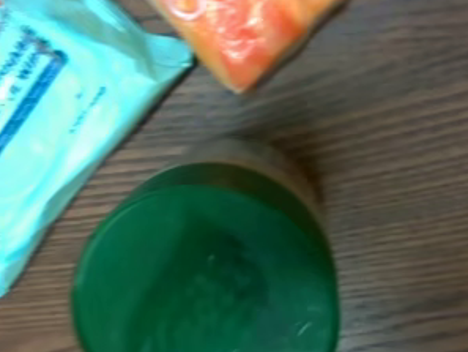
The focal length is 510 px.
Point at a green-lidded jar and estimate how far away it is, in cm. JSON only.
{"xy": [208, 297], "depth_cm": 12.2}
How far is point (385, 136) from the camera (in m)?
0.185
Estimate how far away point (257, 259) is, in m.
0.117
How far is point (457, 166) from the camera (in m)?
0.183
